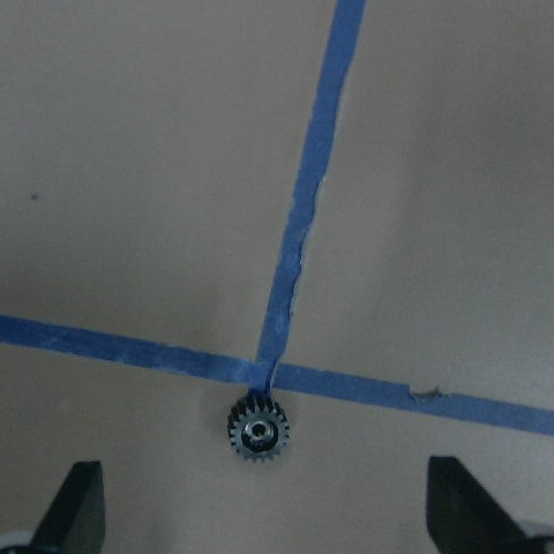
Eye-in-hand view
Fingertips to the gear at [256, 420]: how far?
31 mm

